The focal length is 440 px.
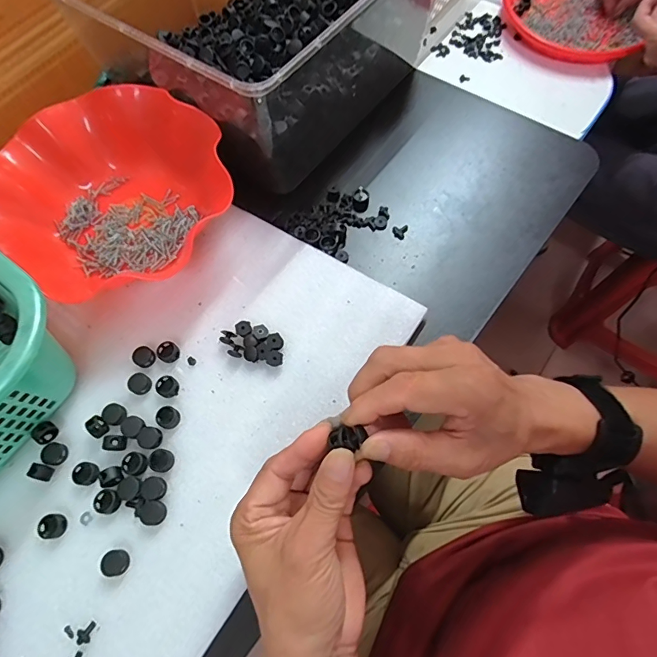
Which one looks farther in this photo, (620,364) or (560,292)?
(560,292)

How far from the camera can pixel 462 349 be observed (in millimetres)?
257

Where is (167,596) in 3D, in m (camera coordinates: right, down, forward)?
(-0.114, 0.189, 0.310)

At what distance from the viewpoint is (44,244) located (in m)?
0.42

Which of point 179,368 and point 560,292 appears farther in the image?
point 560,292

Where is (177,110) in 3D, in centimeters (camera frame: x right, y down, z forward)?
(-13.9, -20.1, 40.6)

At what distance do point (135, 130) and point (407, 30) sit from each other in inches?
12.18

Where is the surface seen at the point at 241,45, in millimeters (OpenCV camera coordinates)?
(-98, -319, 496)

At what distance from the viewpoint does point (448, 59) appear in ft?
2.28

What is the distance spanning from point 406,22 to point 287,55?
132 mm

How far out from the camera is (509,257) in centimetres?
41.1

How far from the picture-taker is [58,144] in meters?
0.44

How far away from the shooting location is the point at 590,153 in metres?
0.45

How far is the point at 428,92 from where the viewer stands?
514 mm

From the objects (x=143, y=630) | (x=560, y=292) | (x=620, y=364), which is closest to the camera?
(x=143, y=630)

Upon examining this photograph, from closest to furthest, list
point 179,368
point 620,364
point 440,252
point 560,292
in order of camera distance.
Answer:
point 179,368
point 440,252
point 620,364
point 560,292

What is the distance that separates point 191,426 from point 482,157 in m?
0.39

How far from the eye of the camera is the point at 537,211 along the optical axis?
429 millimetres

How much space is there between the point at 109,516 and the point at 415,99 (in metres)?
0.52

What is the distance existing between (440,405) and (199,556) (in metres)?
0.21

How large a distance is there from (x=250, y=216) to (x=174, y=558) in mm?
305

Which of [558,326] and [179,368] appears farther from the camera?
[558,326]

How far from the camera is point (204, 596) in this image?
30.8 cm
